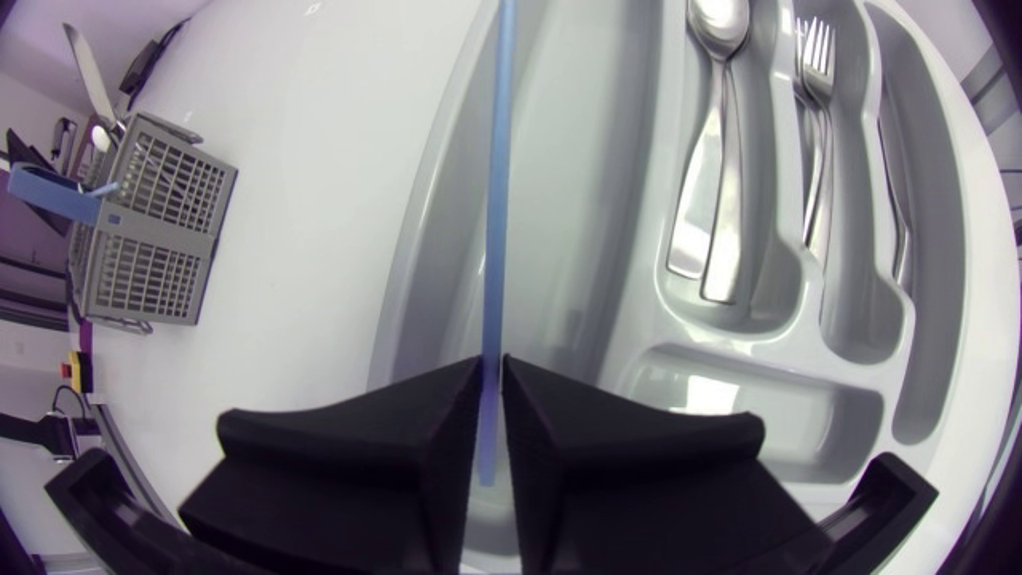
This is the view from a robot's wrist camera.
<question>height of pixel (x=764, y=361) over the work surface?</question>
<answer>4.8cm</answer>
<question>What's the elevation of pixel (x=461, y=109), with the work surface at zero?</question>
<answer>5.0cm</answer>
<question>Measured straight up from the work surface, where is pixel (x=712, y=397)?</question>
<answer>1.7cm</answer>
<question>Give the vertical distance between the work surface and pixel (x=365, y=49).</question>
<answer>0.0cm</answer>
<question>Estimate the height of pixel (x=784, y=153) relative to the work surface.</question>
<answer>2.4cm</answer>
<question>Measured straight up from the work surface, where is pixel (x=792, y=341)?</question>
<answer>4.8cm</answer>
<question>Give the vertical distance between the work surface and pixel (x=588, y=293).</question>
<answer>0.0cm</answer>
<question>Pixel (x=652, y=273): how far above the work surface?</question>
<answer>4.7cm</answer>
